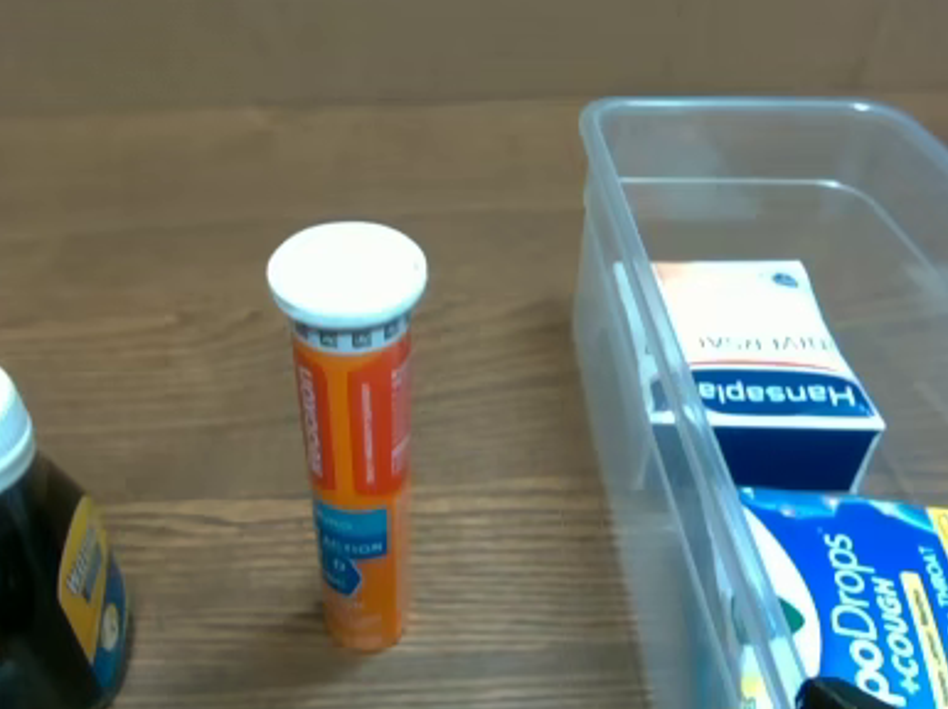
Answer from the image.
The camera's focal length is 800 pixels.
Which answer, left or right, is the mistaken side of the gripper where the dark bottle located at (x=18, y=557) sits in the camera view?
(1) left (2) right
2
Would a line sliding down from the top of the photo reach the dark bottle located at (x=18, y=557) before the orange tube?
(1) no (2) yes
1
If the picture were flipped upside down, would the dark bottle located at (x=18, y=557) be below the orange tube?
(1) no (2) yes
1
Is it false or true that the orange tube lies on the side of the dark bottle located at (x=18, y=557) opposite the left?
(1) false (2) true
2
